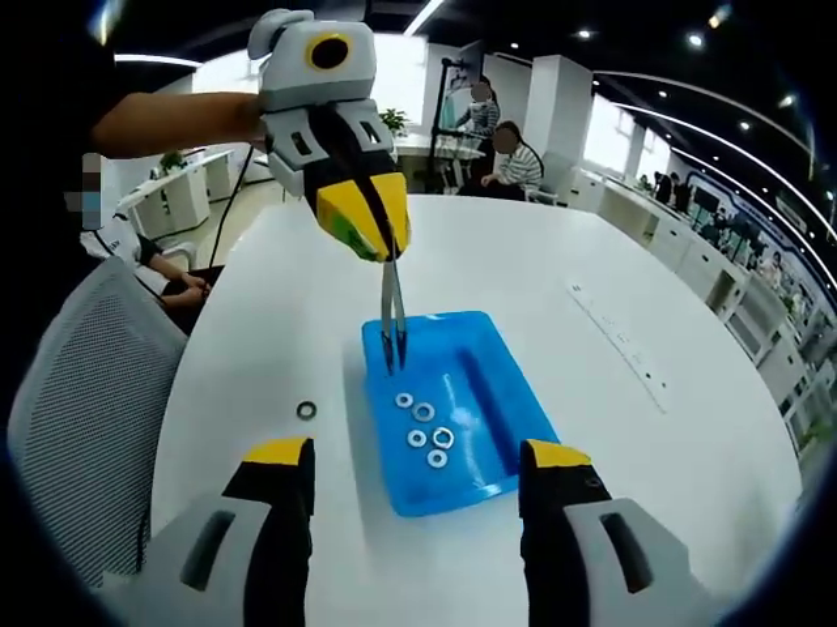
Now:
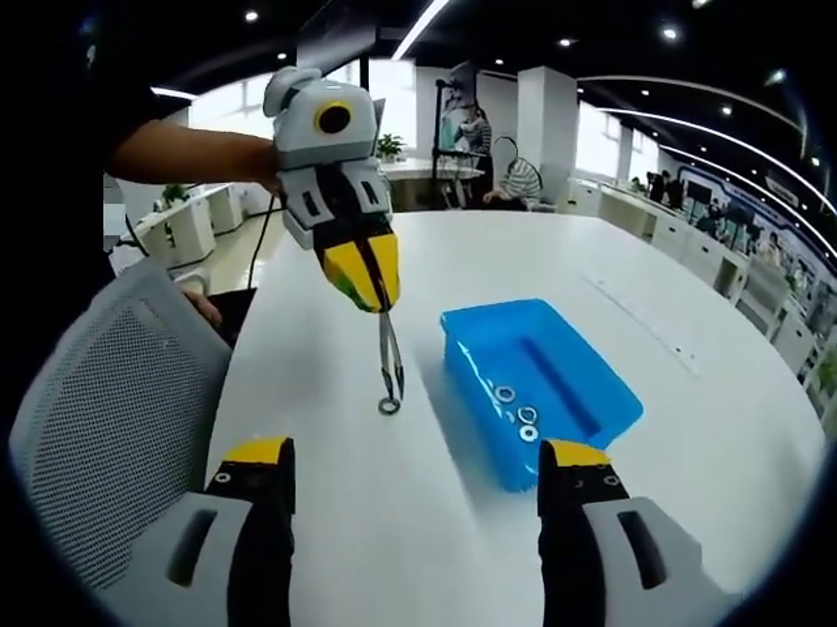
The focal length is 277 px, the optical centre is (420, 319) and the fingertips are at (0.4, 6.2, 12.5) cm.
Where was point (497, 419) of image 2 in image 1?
[402, 442]
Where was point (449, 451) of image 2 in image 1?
[354, 470]
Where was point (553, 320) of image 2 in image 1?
[491, 334]
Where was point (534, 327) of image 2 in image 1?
[473, 339]
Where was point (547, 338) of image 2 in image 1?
[484, 353]
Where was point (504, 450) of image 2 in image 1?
[399, 475]
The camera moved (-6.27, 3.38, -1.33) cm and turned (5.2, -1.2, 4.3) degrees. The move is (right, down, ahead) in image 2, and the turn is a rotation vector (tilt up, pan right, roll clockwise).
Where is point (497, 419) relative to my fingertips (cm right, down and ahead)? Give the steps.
Same point in image 1: (402, 442)
Lens distortion: too large to triangulate
Estimated depth ≈ 16.9 cm
Right of the camera ≈ 5.1 cm
Down from the camera ≈ 6.7 cm
Offset = (right, down, depth) - fingertips = (5.1, 6.7, 16.9) - (0.4, 6.2, 12.5) = (4.7, 0.5, 4.4) cm
Between the fingers? no
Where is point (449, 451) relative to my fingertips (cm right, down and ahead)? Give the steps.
Same point in image 1: (354, 470)
Lens distortion: too large to triangulate
Estimated depth ≈ 19.7 cm
Right of the camera ≈ 2.3 cm
Down from the camera ≈ 10.3 cm
Offset = (right, down, depth) - fingertips = (2.3, 10.3, 19.7) - (0.4, 6.2, 12.5) = (1.9, 4.1, 7.2) cm
Between the fingers? no
